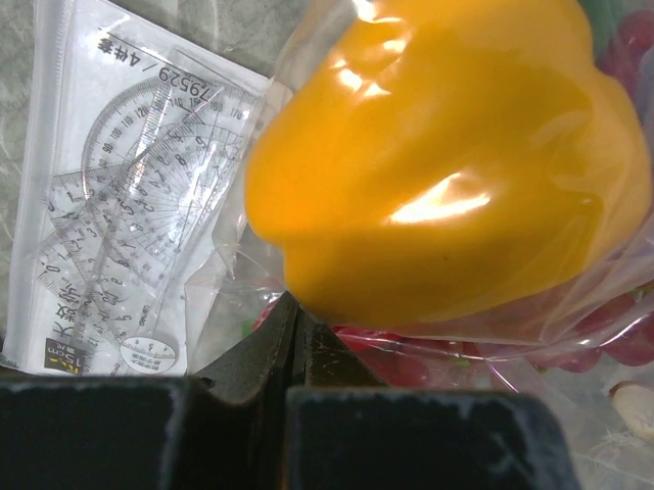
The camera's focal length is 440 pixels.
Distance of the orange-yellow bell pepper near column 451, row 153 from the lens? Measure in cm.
8.8 cm
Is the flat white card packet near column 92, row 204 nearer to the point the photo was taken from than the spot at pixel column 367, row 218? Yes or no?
no
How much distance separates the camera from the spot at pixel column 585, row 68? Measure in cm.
8.6 cm
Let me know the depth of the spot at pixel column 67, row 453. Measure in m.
0.030 m
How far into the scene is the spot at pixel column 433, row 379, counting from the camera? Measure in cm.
16.1 cm
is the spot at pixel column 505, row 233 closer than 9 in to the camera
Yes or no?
yes
